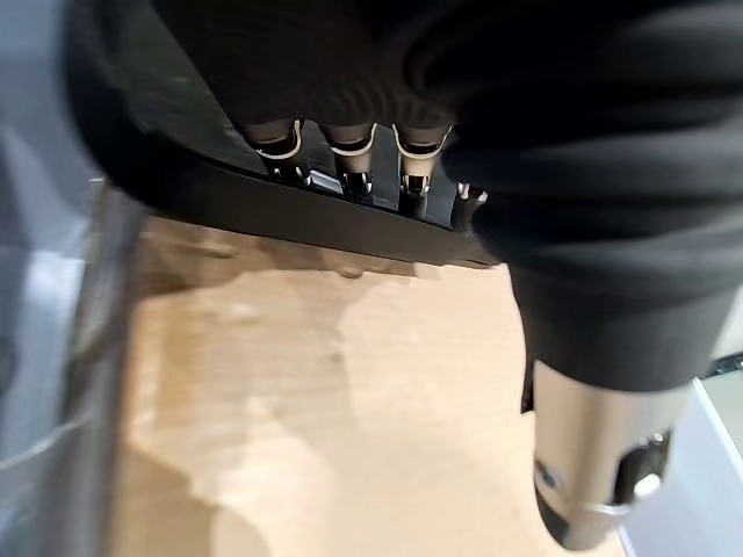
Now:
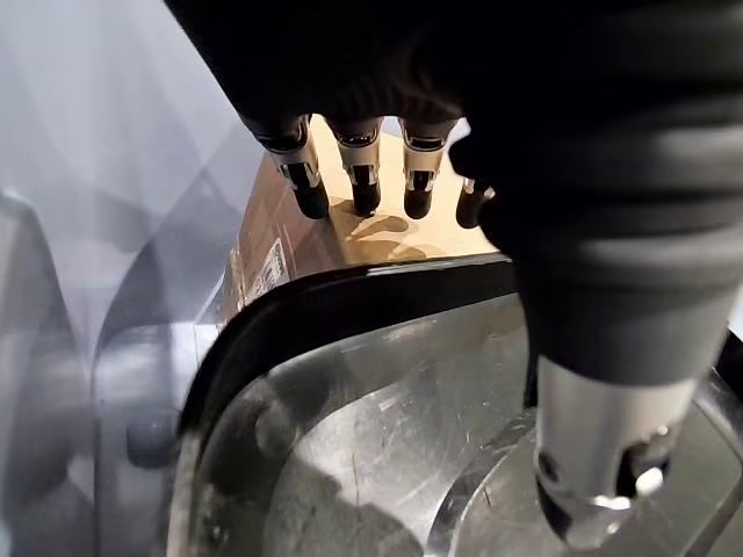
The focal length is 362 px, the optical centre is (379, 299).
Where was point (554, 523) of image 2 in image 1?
on the gripper
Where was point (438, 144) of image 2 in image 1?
on the gripper
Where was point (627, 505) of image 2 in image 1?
on the gripper
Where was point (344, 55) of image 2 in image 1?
on the gripper
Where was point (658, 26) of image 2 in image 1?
on the gripper
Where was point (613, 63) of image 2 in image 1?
on the gripper
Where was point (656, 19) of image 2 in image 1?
on the gripper
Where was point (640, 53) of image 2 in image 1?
on the gripper
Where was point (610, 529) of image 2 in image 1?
on the gripper
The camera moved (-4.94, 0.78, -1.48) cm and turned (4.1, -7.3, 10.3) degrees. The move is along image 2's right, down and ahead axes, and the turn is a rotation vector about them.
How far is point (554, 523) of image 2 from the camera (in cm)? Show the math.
Same point in image 1: it moves with the camera, so can't triangulate
Estimated depth ≈ 8.6 cm
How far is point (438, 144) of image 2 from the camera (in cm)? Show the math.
Same point in image 1: it moves with the camera, so can't triangulate
Estimated depth ≈ 13.8 cm
